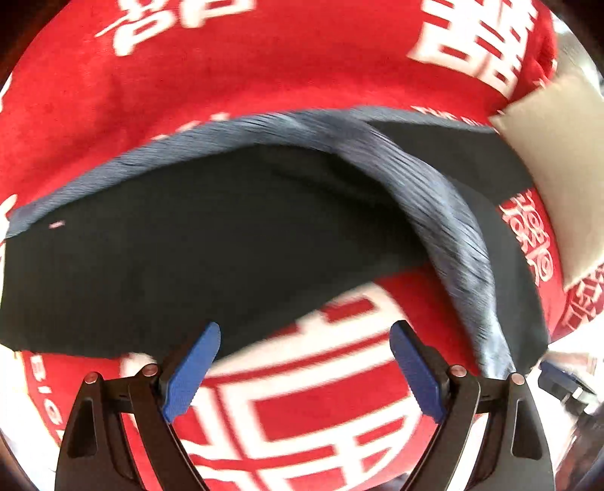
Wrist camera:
The actual distance between pixel x=334, y=313 and pixel x=133, y=152 is close to 234 mm.
Pixel x=360, y=160 is at a depth of 148 mm.
Relative to the camera, pixel x=334, y=313 sits at a depth of 161 mm.
